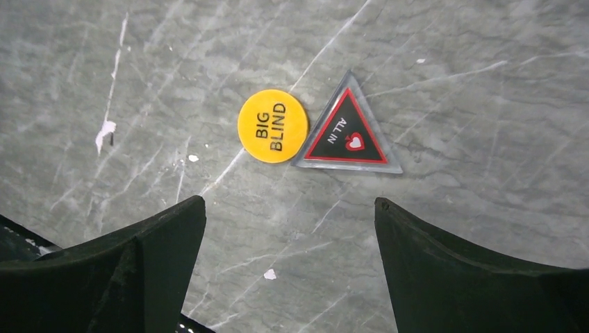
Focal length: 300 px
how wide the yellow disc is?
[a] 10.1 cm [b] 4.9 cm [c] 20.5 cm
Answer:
b
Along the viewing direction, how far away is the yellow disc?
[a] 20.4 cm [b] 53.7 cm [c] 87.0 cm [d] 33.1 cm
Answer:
a
